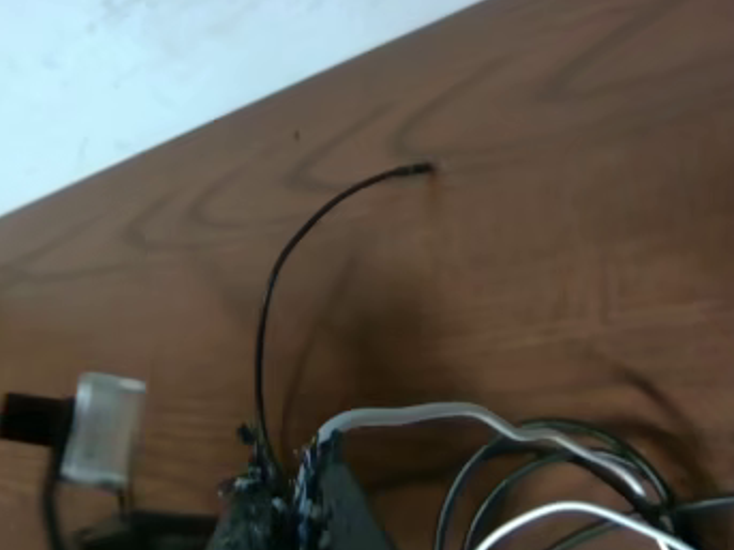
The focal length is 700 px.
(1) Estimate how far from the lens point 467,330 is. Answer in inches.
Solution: 15.9 in
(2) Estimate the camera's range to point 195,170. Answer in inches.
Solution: 24.6 in
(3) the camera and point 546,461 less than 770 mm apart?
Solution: yes
